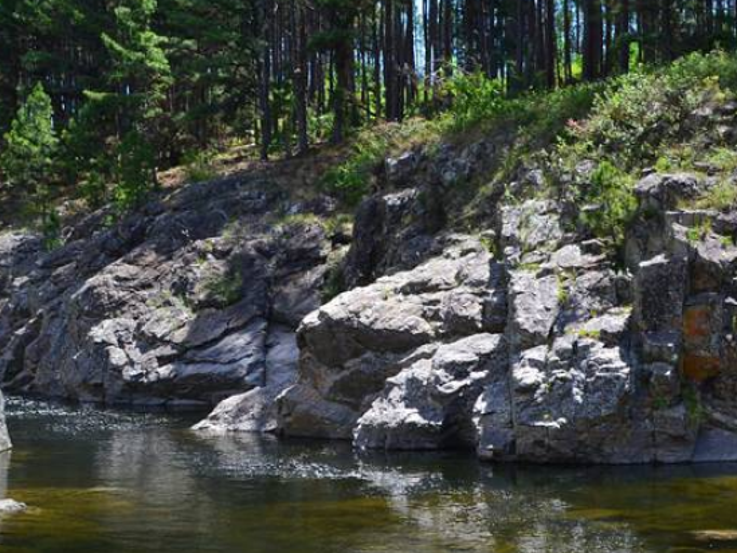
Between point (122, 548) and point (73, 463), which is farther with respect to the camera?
point (73, 463)

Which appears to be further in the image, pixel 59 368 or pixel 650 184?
pixel 59 368

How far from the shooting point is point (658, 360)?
1113 inches

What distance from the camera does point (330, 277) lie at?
44029 mm

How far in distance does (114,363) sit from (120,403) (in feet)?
5.44

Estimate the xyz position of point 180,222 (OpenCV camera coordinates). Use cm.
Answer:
(-870, -252, 5108)

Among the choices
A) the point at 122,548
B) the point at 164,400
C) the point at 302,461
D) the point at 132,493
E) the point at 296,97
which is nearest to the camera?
the point at 122,548

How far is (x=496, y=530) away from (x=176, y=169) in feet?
144

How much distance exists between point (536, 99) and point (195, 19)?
19797mm

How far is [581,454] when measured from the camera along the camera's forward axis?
27993mm

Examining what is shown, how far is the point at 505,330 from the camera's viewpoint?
3112cm

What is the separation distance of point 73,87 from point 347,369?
47456mm

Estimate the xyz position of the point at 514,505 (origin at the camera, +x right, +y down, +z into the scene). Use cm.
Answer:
(317, 495, 2322)

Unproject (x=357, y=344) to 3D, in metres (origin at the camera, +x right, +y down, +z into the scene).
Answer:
(-0.33, 2.17, 34.75)

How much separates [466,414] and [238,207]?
23.1 metres

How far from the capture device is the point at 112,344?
1789 inches

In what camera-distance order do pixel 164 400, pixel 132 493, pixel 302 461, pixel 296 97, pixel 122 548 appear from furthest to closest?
pixel 296 97, pixel 164 400, pixel 302 461, pixel 132 493, pixel 122 548

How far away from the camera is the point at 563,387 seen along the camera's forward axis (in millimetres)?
28489

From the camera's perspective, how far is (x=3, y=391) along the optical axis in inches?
2007

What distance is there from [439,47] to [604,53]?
32.2 feet

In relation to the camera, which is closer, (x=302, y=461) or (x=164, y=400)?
(x=302, y=461)

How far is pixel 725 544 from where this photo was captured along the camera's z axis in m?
18.7

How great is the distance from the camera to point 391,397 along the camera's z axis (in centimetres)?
3197
